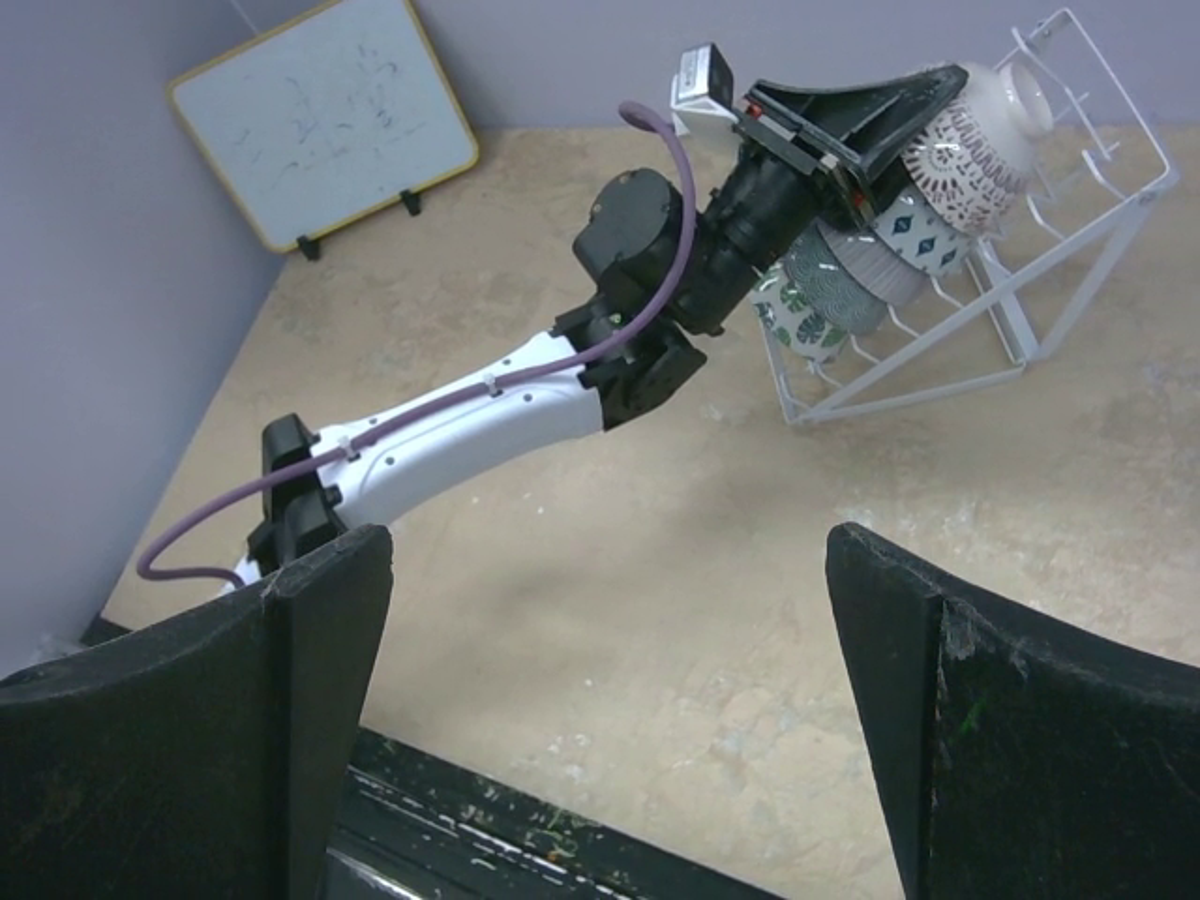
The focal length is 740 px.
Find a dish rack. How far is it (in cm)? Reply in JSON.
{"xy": [1052, 254], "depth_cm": 46.0}
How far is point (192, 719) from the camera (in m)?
0.083
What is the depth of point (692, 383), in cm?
69.1
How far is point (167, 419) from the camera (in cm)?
87.4
